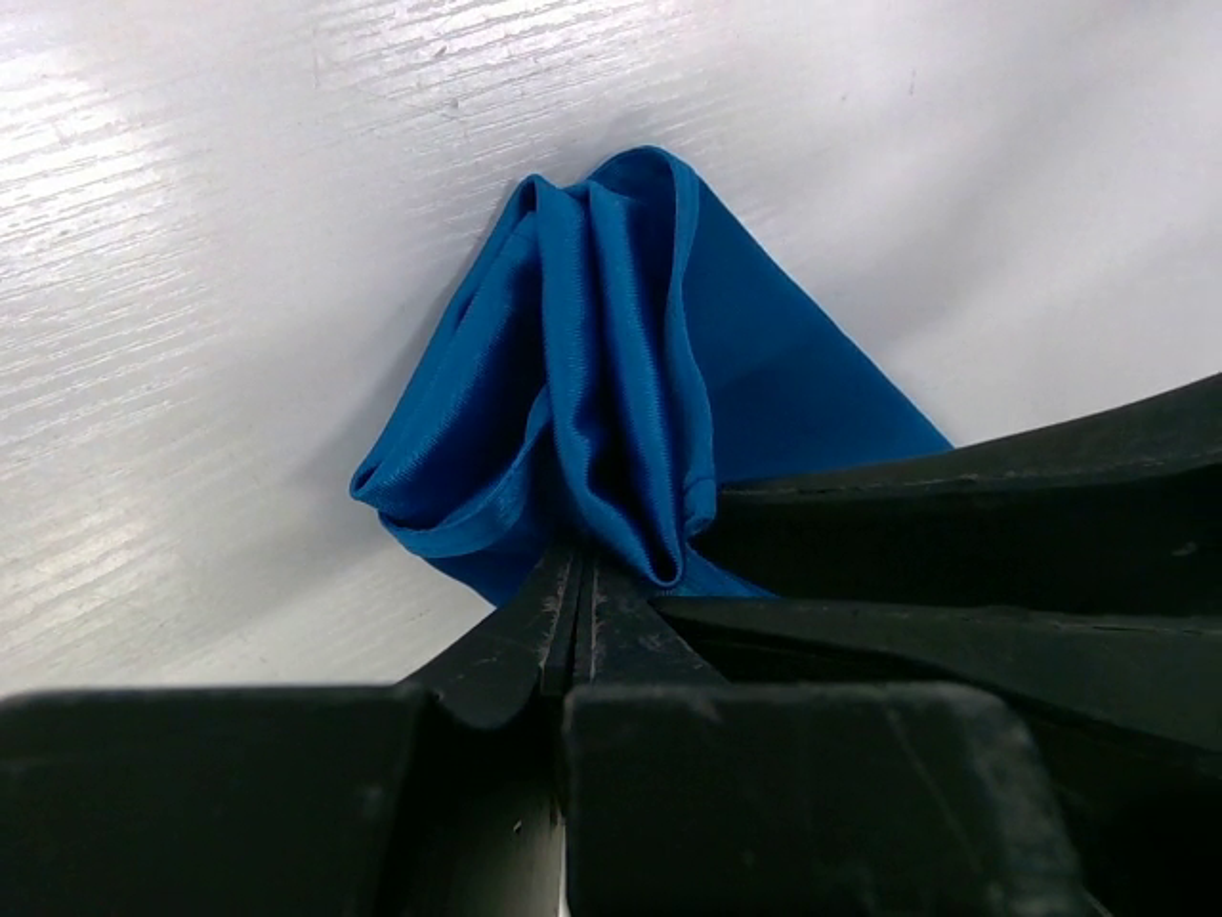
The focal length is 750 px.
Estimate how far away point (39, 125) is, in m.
0.117
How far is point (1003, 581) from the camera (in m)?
0.111
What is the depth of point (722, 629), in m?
0.105
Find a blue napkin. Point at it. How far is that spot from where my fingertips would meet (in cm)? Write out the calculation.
Where the fingertips would meet: at (587, 550), depth ≈ 14.9 cm
Blue napkin: at (625, 362), depth ≈ 13.3 cm
Forward = object depth − fingertip depth = 13.3 − 14.9 = -1.6 cm
Right of the fingertips ≈ 0.7 cm
Down from the fingertips ≈ -3.5 cm
Distance = √(forward² + right² + down²) = √((-1.6)² + 0.7² + (-3.5)²) = 3.9 cm
